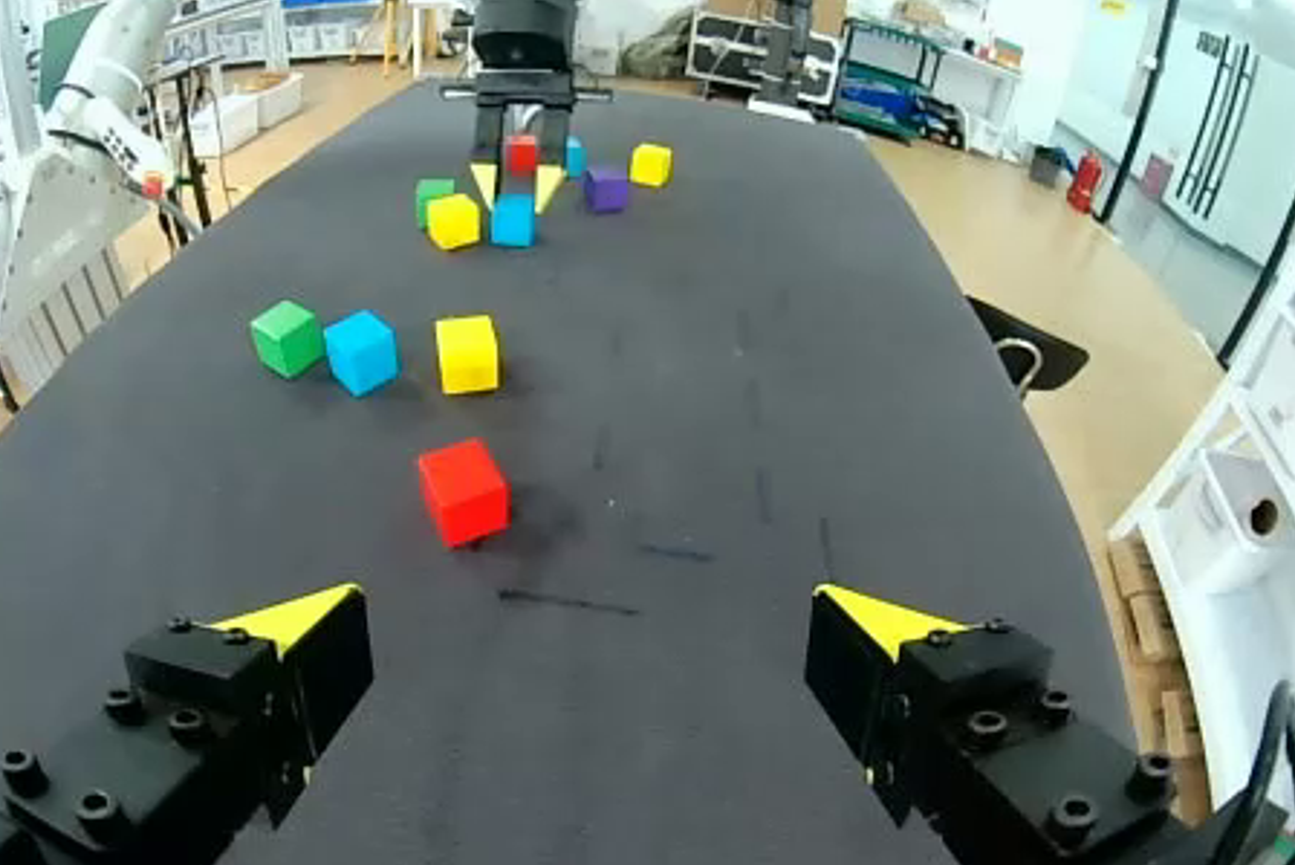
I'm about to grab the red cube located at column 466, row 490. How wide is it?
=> ~3.4 cm
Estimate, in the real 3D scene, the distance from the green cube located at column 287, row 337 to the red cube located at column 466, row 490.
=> ~15.5 cm
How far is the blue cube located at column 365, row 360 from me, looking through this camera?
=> ~31.0 cm
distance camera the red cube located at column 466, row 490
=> ~24.4 cm
